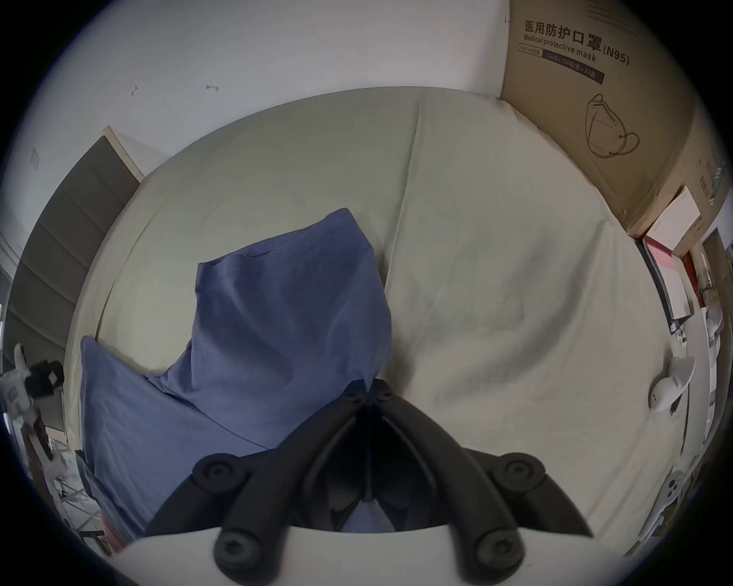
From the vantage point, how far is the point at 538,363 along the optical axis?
0.391 feet

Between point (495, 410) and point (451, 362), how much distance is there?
0.151 ft

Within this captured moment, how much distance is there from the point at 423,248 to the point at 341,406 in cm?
13.3

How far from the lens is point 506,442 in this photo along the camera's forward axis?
0.330 feet

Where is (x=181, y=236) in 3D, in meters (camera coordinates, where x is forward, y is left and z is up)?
(0.224, 0.259, 0.080)

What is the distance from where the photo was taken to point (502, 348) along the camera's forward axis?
12.8 centimetres

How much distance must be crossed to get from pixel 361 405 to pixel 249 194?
27.4cm

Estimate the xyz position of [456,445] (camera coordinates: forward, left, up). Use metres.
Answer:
(0.055, -0.029, -0.050)

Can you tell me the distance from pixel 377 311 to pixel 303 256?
0.255 ft

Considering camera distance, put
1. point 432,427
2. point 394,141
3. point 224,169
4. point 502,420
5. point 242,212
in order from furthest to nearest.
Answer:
point 224,169 → point 394,141 → point 242,212 → point 502,420 → point 432,427

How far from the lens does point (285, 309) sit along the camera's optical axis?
0.158 m

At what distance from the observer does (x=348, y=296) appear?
15.3cm

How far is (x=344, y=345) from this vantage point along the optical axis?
139 millimetres

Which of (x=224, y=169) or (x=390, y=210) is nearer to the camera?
(x=390, y=210)

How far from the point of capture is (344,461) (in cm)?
6.6

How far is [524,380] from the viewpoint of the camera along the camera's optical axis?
0.381 feet

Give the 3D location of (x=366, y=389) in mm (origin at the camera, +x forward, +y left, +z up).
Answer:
(95, 0, -45)

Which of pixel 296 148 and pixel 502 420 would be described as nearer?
pixel 502 420

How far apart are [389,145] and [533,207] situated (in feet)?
0.648

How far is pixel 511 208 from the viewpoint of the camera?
181 millimetres

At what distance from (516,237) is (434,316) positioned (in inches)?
4.53

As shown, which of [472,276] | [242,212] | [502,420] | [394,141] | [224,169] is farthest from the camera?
[224,169]

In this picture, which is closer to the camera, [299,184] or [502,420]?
[502,420]
